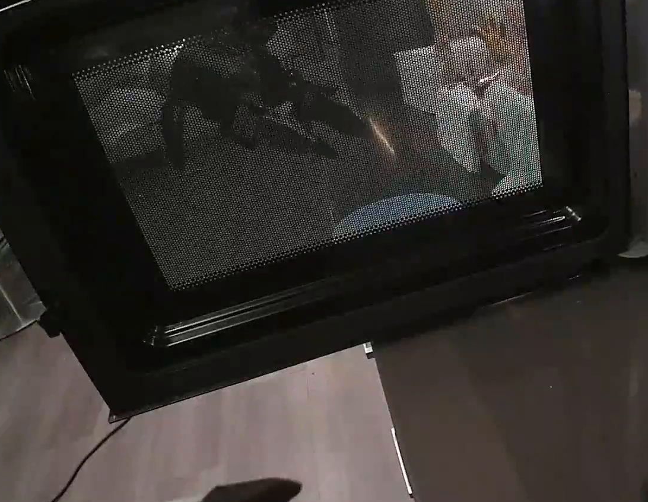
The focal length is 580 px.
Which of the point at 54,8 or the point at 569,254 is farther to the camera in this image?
the point at 569,254

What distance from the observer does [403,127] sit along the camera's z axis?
390 millimetres

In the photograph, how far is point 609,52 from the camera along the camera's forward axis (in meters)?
0.365

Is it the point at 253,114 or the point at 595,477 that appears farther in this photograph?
the point at 253,114

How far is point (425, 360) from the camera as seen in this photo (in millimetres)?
404

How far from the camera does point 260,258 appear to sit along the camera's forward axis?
1.366 ft

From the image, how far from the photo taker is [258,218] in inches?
15.98

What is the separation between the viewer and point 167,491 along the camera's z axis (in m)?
1.621

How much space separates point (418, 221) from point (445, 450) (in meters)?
0.168

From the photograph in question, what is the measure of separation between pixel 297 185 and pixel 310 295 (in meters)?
0.078

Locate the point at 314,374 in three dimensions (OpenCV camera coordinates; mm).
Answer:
(-47, 393, 1908)

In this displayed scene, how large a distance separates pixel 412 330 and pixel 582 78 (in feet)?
0.713

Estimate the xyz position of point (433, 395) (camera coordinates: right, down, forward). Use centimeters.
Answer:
(6.7, 9.2, 36.7)

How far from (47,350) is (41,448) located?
0.752m

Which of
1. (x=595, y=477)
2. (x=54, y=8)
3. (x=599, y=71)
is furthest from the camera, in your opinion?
(x=599, y=71)

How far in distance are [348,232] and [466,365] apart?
0.124 metres

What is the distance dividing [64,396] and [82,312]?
2.105 m

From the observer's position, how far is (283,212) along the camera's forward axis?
405 mm

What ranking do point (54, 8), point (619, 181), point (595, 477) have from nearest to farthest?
point (595, 477) → point (54, 8) → point (619, 181)

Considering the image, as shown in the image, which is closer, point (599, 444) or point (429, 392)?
point (599, 444)

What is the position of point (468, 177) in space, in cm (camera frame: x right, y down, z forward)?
(9.9, -5.5, 40.7)

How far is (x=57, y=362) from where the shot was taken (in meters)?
2.537

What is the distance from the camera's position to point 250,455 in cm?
164.8
